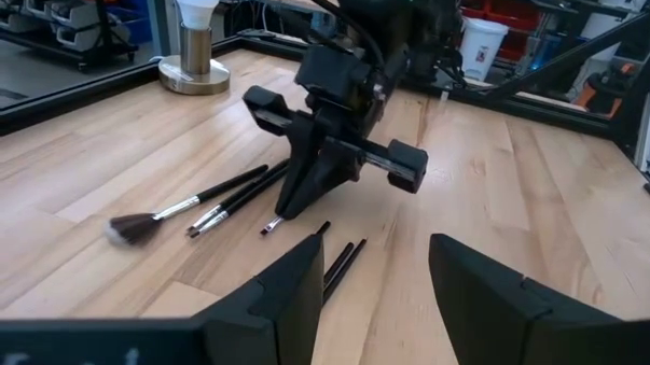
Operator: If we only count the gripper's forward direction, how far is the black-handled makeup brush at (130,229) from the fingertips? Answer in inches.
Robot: 5.5 inches
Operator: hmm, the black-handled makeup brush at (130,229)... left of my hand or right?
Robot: Left
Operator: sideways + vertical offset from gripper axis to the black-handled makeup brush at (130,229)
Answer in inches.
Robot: 6.9 inches left / 2.4 inches down
